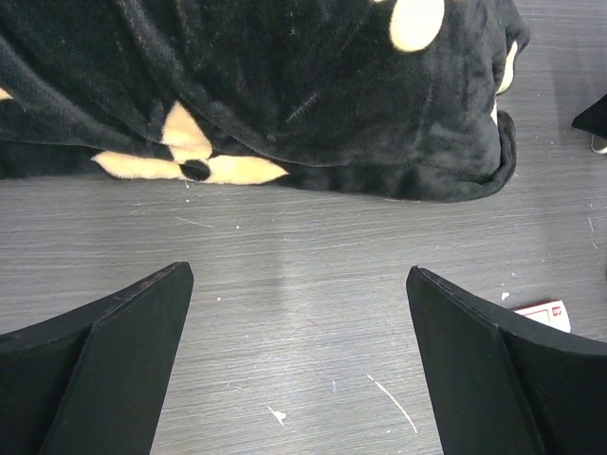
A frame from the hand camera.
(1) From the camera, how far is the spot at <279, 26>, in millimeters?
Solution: 236 millimeters.
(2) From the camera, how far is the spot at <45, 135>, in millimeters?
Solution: 268 millimeters.
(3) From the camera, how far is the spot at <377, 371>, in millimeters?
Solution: 382 millimeters.
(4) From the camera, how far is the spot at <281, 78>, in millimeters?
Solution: 254 millimeters.
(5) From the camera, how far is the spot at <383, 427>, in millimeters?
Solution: 375 millimeters.
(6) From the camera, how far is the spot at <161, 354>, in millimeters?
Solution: 119 millimeters.
